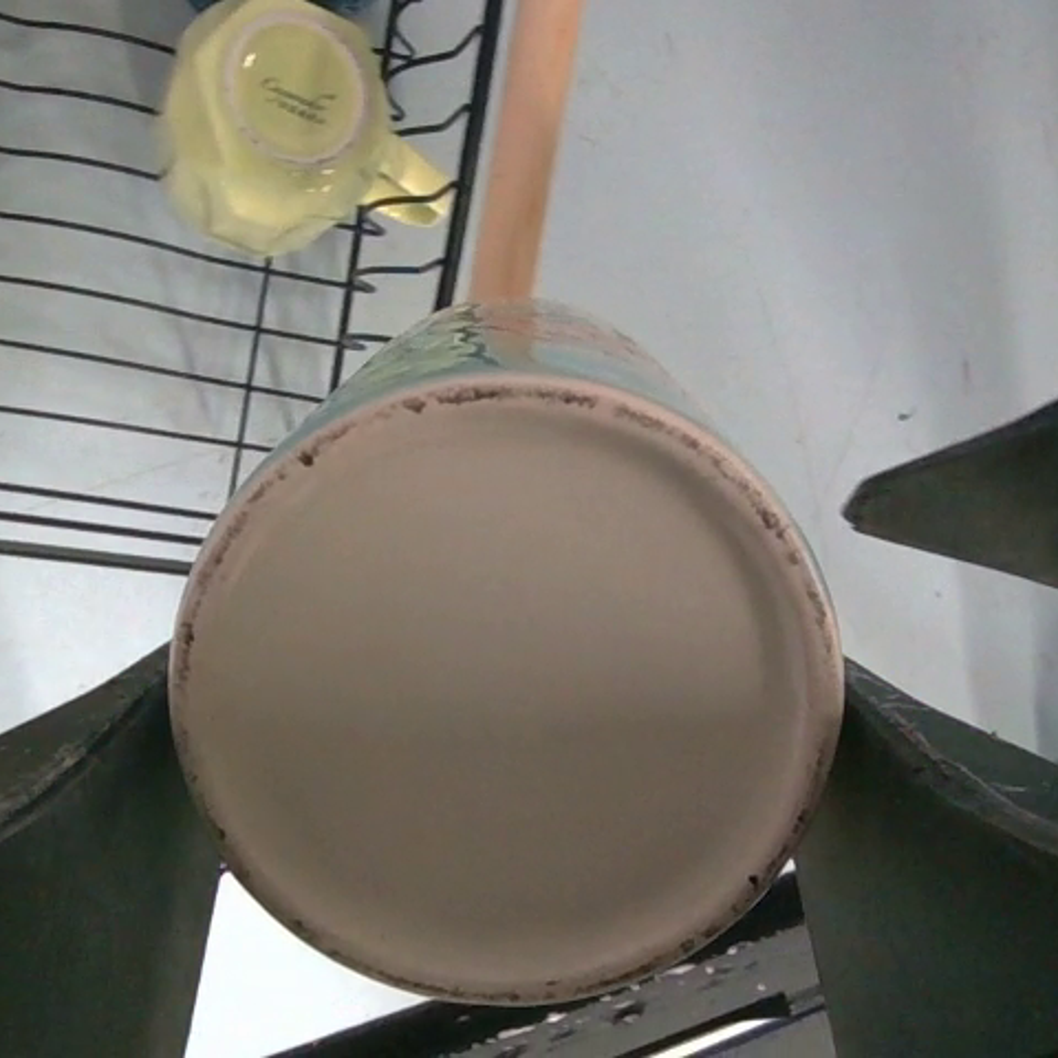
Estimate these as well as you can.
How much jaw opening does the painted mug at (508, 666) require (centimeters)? Approximately 7.3 cm
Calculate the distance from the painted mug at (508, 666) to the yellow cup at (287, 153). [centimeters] Approximately 25.9 cm
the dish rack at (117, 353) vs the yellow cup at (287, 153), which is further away The dish rack
